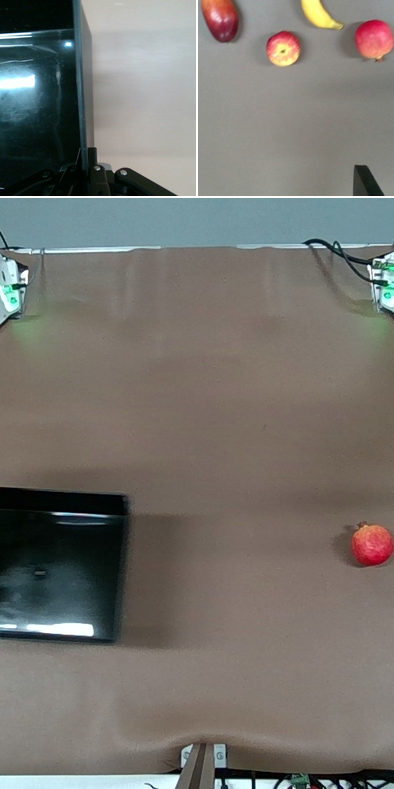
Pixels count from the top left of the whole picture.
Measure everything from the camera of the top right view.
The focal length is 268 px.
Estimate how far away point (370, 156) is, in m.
0.646
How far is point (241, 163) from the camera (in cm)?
65.6
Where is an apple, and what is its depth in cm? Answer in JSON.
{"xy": [283, 48], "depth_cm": 53.0}
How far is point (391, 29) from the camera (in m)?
0.579
